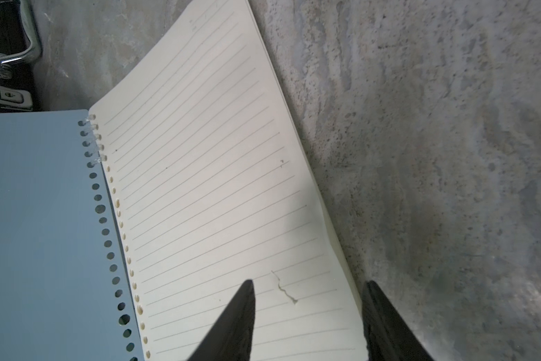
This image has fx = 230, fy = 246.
Is 400mm more than the distance from the fingertips to the blue cover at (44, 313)?
Options: Yes | No
Answer:
Yes
Along the gripper's pointing direction, how far is the fingertip plane from the lined page?
Options: 59mm | 30mm
Answer:
59mm
Is the lined page located on the left relative to the gripper in this image?
Options: Yes | No
Answer:
Yes
